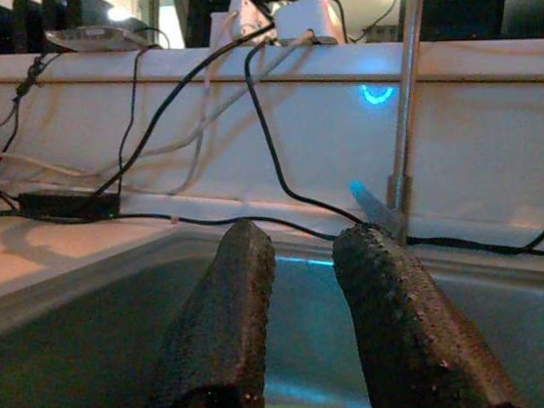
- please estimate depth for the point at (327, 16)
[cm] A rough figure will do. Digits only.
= 44
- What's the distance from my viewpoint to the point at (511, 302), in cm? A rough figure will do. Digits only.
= 36
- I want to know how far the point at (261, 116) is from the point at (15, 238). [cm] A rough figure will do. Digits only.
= 32
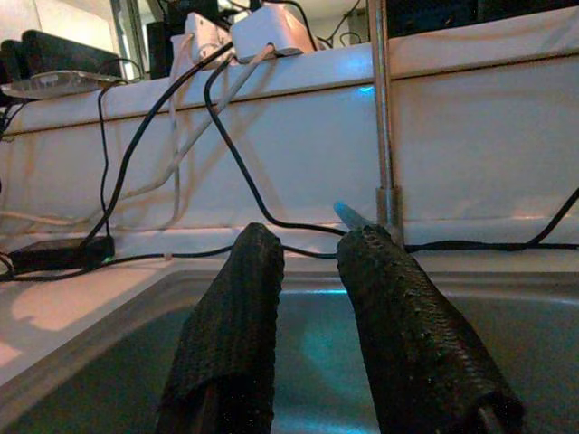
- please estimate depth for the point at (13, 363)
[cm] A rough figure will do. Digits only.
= 30
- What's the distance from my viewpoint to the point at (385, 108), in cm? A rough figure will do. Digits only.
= 35
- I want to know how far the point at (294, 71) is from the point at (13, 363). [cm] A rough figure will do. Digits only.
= 38
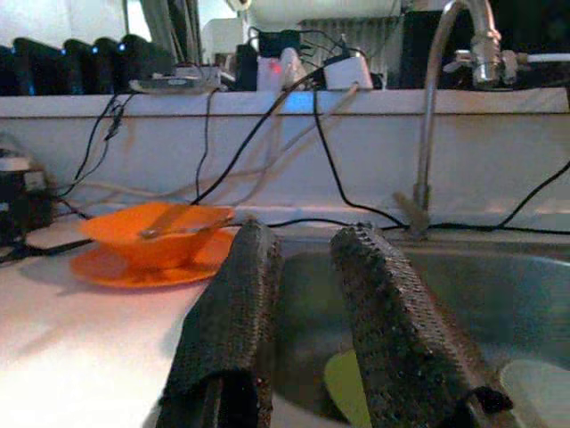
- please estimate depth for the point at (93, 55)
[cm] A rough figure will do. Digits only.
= 69
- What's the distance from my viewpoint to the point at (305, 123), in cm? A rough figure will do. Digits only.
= 60
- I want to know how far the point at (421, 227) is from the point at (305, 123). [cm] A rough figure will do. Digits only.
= 25
